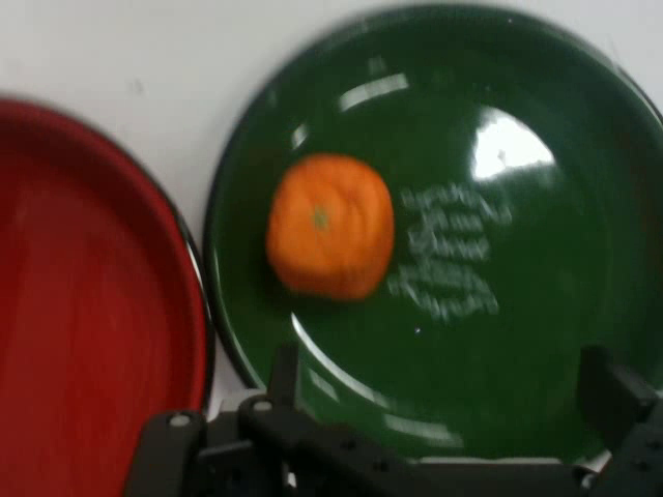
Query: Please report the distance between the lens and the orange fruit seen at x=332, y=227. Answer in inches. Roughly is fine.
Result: I'd say 10 in.
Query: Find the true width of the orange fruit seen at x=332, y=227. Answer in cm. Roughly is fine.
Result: 6 cm, roughly.
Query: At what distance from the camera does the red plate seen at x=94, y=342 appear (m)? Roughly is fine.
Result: Around 0.31 m.
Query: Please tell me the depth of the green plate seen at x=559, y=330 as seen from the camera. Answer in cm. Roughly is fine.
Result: Close to 30 cm.
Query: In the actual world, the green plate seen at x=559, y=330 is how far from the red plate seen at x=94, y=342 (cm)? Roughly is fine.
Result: Around 23 cm.
